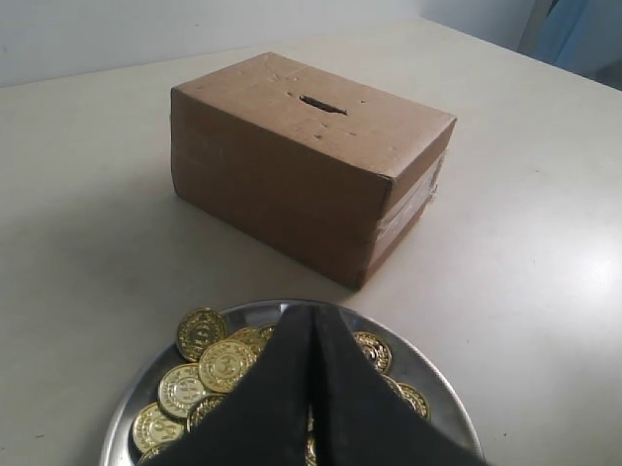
Question: distance camera the spot at column 164, row 291
Measure in m.
Answer: 0.357 meters

Question: Where in the image can you see the box? Answer "skip" if you can't see it.
Answer: column 295, row 185

Question: At which pixel can you see a plate, and how far away, in m? Answer "skip" if you can't see it.
Answer: column 443, row 392, 0.306 meters

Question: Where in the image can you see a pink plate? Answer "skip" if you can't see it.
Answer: skip

